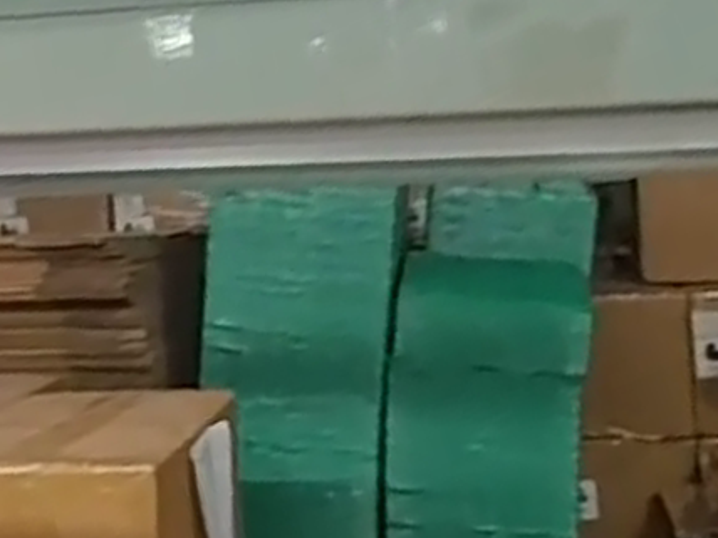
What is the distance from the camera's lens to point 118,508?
1.517 metres

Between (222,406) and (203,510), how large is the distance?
0.253 meters

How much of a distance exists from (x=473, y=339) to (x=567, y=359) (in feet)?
0.754

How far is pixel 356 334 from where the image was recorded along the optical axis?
8.645 feet

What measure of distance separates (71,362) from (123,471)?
1.140 metres

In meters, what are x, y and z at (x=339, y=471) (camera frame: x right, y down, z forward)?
(-0.044, 0.425, 2.656)

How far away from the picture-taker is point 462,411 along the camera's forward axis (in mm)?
2619

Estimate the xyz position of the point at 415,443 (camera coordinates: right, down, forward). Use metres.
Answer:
(0.113, 0.363, 2.655)

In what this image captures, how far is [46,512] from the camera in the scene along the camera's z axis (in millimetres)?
1505

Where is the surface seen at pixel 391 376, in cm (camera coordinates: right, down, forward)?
(6.5, 22.4, 265.2)

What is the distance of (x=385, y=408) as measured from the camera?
266.6 cm

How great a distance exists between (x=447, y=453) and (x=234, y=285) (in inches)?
22.00

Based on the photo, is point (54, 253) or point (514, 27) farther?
point (54, 253)

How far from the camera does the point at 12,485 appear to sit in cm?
148.8

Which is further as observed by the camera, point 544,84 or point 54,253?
point 54,253

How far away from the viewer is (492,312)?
2.588 meters

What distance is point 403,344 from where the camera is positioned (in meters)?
2.639

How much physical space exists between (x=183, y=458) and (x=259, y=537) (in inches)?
40.50

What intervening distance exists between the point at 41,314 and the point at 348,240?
2.188 ft

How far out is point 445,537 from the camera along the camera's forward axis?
261.9 centimetres
